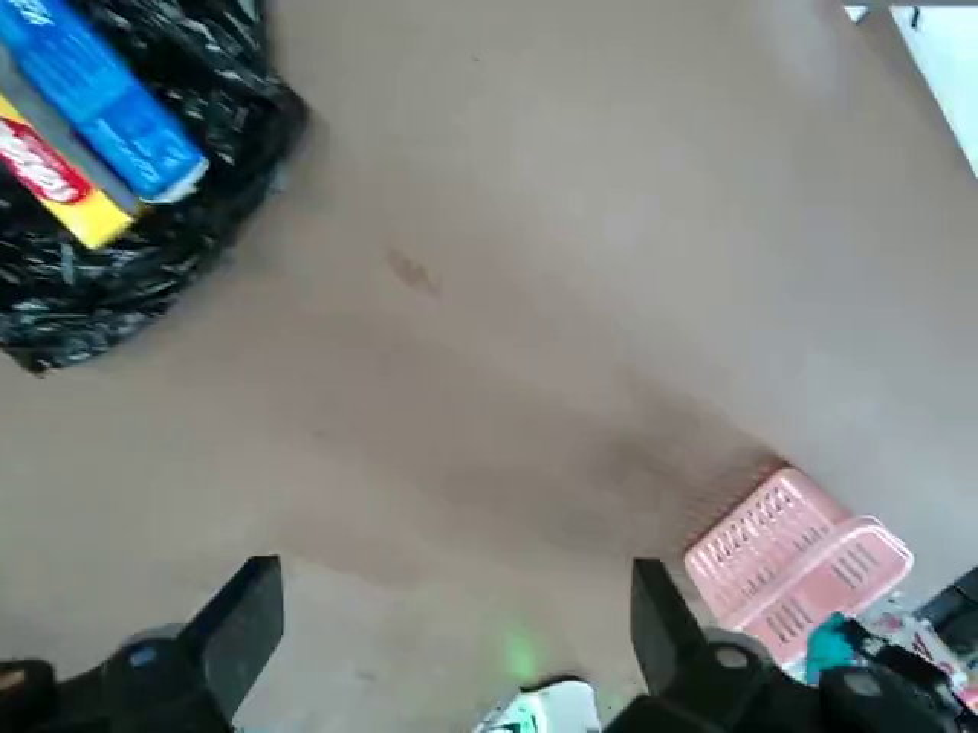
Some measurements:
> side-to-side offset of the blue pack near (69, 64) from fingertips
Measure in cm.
26.6cm to the left
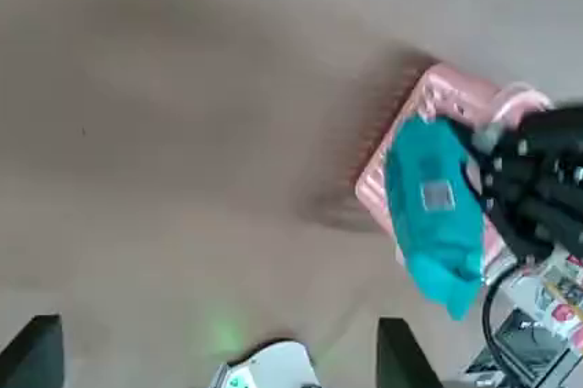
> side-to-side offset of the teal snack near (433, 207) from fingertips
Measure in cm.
14.1cm to the right
